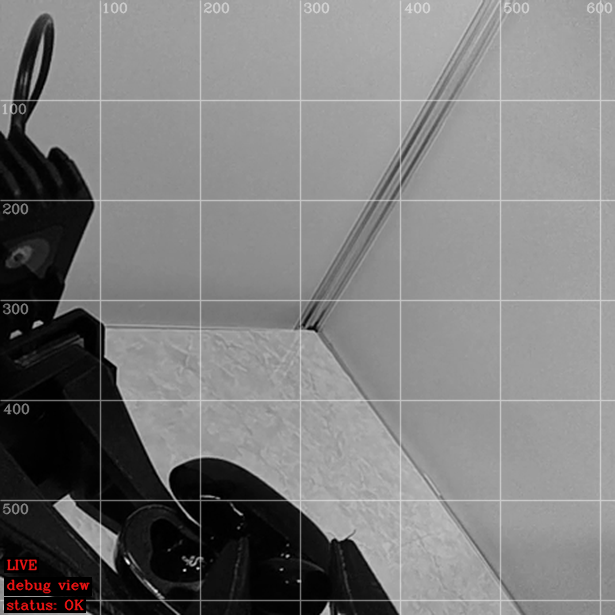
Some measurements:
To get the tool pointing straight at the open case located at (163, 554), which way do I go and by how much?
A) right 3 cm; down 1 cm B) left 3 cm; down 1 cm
B)
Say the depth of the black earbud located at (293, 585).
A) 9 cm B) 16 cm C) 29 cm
A)
